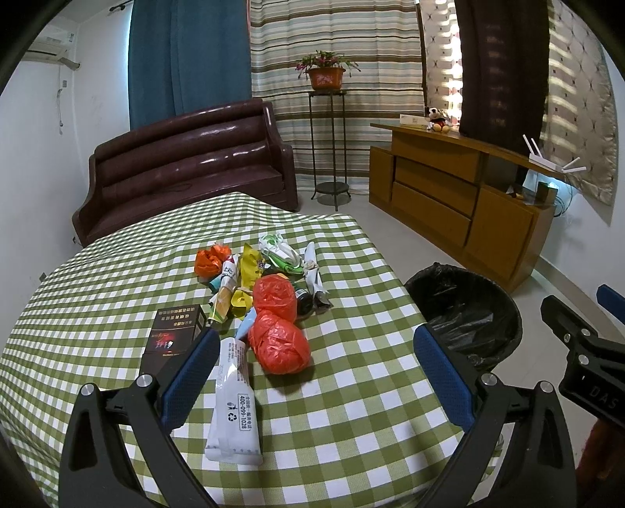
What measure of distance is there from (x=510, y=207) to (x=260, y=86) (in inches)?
88.27

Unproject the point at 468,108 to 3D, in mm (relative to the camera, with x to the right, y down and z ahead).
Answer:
(1027, -1034, 1118)

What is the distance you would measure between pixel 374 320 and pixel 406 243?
1294 millimetres

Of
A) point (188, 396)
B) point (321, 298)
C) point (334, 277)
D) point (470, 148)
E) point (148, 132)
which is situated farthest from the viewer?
point (148, 132)

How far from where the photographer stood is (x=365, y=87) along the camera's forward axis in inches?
63.32

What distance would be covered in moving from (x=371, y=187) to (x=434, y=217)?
68.2 cm

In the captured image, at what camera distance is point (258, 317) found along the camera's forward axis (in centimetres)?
18.9

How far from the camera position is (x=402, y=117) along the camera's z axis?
4.469 ft

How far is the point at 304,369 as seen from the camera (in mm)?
187

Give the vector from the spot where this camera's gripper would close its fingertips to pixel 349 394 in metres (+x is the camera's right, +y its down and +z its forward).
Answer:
(0.026, 0.067, 0.032)

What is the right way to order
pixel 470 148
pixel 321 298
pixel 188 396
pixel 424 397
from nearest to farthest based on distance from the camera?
pixel 188 396 < pixel 424 397 < pixel 321 298 < pixel 470 148

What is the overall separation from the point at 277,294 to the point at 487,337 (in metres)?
0.374

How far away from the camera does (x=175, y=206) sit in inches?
55.18

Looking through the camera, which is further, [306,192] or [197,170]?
[306,192]

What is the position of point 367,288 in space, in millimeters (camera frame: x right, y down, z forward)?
(58, 30, 264)

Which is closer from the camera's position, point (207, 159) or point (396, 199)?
point (396, 199)

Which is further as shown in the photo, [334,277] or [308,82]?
[308,82]

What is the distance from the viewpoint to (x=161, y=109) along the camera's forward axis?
152.8 cm

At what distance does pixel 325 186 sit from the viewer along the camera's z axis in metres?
1.922

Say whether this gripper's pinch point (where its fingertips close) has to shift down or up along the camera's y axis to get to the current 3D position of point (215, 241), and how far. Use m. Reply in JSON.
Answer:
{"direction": "up", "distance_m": 0.068}

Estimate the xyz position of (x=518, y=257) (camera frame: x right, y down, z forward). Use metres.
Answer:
(0.929, -0.020, 0.804)

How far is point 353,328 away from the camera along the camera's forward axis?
217mm

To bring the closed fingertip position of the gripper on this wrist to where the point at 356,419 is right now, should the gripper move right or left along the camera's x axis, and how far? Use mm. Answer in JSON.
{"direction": "right", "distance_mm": 30}

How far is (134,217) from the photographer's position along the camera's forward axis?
51.45 inches

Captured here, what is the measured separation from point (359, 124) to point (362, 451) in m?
2.093

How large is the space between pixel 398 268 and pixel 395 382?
1.121 metres

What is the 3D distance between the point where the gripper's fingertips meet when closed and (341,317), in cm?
10.2
